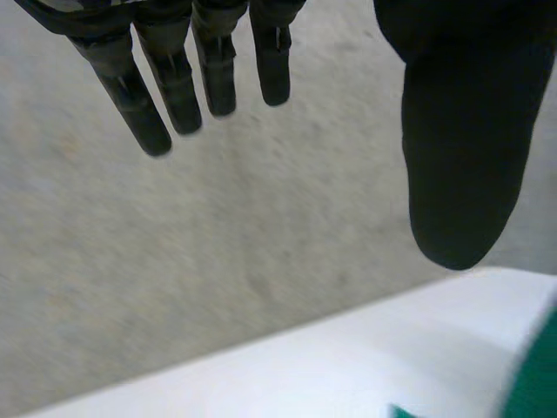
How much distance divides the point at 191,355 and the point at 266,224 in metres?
0.280

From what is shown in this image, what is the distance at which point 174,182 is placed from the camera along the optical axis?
61.1cm

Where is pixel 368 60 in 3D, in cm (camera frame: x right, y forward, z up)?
(19.9, 75.8, 33.8)

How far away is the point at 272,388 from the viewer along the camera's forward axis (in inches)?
19.28

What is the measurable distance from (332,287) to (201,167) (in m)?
0.368

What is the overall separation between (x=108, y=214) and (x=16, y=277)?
16.3cm

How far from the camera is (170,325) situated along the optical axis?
2.000 feet

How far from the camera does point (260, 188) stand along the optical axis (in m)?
0.670

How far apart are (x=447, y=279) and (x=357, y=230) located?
28.9 cm

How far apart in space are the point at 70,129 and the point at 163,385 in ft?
1.459

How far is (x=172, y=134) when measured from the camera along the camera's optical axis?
60.9cm

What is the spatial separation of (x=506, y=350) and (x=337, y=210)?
0.377 metres

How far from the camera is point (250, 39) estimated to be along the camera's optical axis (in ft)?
2.164

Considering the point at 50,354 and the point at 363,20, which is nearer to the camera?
the point at 50,354

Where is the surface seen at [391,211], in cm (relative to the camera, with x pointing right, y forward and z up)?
(25.6, 78.2, 0.2)

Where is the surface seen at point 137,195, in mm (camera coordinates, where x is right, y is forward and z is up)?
(-244, 589, 28)

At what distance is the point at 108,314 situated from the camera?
57.4 cm

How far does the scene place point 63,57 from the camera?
21.51 inches

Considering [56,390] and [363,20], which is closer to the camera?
[56,390]

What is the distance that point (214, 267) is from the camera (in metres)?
0.638
